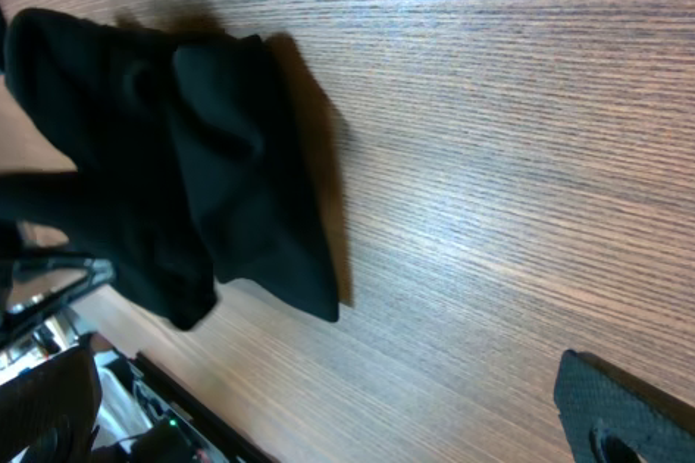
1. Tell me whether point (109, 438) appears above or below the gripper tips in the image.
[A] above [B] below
[B] below
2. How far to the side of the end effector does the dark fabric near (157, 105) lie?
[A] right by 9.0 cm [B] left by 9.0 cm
[B] left by 9.0 cm
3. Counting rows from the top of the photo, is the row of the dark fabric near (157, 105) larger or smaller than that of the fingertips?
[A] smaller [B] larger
[A] smaller
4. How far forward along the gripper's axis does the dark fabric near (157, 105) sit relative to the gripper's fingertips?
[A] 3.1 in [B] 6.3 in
[B] 6.3 in
